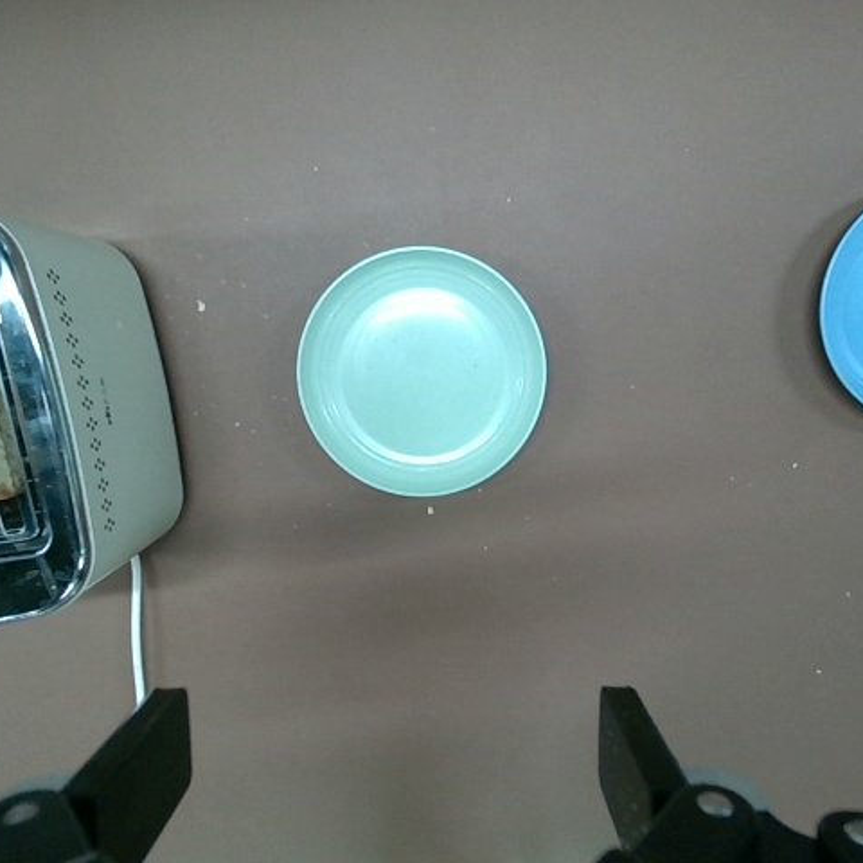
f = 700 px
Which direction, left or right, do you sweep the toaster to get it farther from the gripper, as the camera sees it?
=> left
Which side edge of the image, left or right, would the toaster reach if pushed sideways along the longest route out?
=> right
